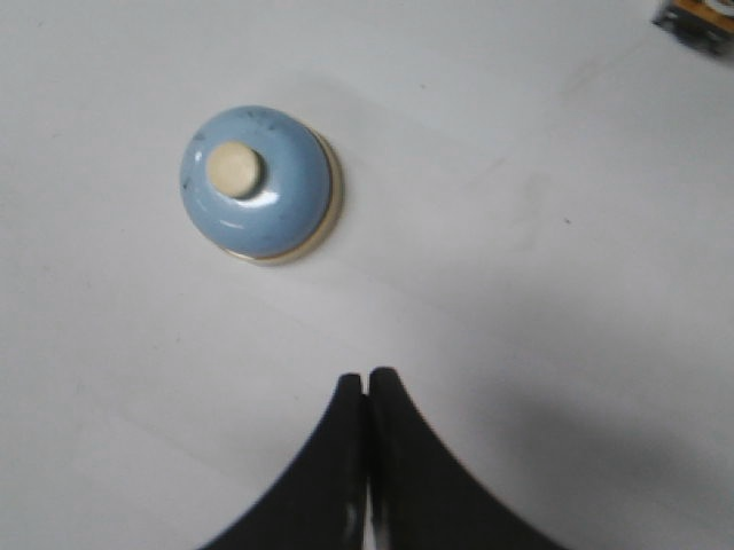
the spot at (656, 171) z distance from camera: 9.1 inches
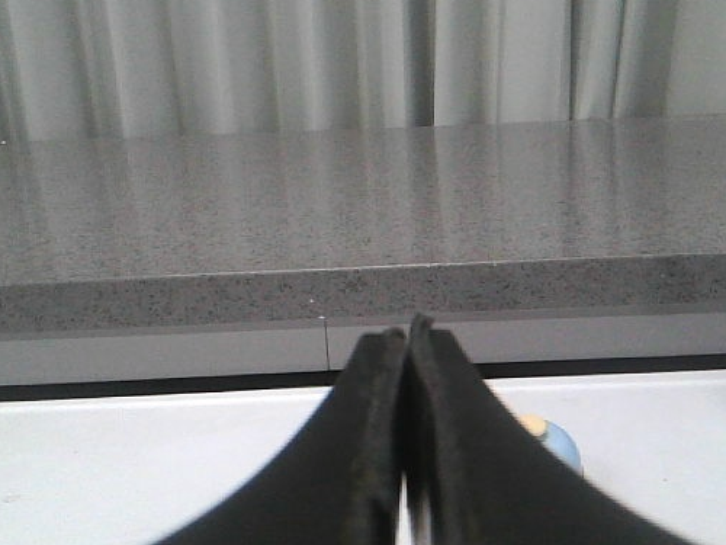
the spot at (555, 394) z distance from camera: 20.7 inches
